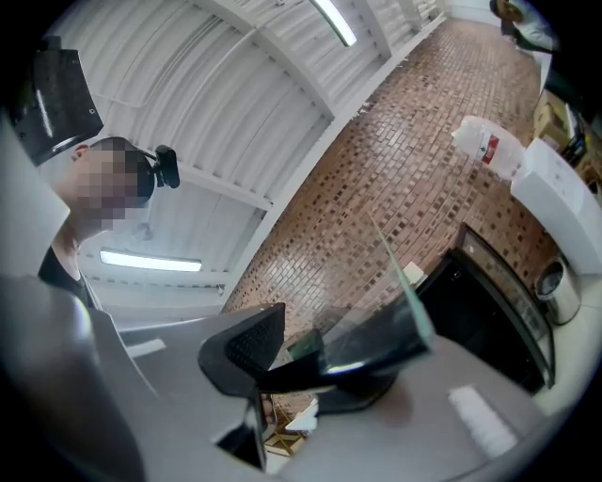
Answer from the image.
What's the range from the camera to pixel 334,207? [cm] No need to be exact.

127 cm

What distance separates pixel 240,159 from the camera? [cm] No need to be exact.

142 cm

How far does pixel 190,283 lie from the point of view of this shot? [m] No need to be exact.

2.07 m

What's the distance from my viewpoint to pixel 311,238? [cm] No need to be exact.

137 cm

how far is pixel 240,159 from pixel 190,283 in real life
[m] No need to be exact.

2.21 m

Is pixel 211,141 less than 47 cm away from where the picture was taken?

no

